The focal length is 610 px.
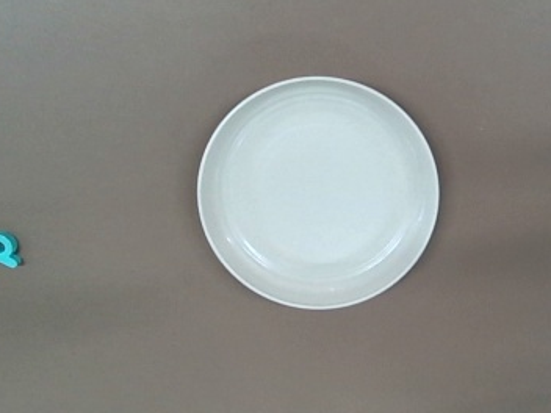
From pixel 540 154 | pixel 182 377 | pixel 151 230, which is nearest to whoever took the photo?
pixel 540 154

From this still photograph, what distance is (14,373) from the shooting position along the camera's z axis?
0.60 m

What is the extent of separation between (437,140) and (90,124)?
11.37 inches

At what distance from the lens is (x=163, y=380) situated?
0.59m

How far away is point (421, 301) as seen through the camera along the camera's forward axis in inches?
21.24

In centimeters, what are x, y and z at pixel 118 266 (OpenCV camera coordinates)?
(-13.7, 5.4, 56.0)

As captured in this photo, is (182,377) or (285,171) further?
(182,377)

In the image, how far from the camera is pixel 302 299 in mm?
533

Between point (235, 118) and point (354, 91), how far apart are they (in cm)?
9.7

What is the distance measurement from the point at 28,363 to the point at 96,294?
3.90 inches

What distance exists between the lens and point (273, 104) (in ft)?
1.62

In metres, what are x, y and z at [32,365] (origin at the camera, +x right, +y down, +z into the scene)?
(-0.224, 0.148, 0.596)

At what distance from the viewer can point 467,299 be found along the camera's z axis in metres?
0.53

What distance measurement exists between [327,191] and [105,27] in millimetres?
220

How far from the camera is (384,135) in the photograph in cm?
49.6

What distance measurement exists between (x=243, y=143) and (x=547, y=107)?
254 millimetres

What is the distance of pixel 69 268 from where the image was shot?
56.4cm

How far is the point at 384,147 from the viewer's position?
0.50 metres

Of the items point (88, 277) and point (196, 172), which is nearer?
point (196, 172)

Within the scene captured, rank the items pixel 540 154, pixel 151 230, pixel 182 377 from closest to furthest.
pixel 540 154, pixel 151 230, pixel 182 377

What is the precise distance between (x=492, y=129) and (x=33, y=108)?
14.93 inches

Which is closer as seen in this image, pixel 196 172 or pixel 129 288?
pixel 196 172

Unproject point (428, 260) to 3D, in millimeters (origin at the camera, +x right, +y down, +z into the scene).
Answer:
(136, 48, 528)
